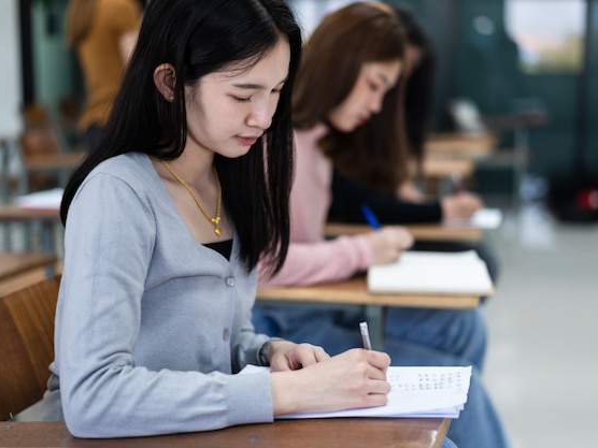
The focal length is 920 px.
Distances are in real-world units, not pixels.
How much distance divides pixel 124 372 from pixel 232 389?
0.13m

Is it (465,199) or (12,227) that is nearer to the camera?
(465,199)

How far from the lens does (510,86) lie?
7.54 metres

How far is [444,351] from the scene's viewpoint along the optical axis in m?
2.38

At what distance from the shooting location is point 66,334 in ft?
3.46

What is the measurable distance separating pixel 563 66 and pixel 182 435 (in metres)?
6.98

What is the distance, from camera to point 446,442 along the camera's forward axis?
129 centimetres

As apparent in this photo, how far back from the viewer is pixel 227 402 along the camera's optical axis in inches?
41.7

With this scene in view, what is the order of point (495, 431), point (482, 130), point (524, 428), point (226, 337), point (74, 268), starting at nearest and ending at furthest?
point (74, 268)
point (226, 337)
point (495, 431)
point (524, 428)
point (482, 130)

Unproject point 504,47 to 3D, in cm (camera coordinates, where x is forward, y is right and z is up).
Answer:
(751, 168, 144)

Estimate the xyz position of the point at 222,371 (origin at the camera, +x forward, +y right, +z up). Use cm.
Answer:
(132, -11, -21)

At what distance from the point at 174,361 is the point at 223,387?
0.60 feet

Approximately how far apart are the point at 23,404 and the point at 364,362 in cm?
54

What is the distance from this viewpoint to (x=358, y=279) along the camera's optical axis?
6.98 feet

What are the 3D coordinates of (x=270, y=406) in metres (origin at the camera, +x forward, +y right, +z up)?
(1.07, -0.03, -0.21)

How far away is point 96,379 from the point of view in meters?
1.03

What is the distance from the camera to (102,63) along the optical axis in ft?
11.7

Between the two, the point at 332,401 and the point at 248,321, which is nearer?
the point at 332,401

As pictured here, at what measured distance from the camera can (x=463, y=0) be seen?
7.54 metres

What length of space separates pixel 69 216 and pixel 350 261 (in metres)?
1.07

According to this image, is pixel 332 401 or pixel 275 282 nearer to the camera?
pixel 332 401

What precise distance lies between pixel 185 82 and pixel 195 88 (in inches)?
0.6

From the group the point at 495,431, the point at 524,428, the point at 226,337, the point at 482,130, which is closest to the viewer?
the point at 226,337
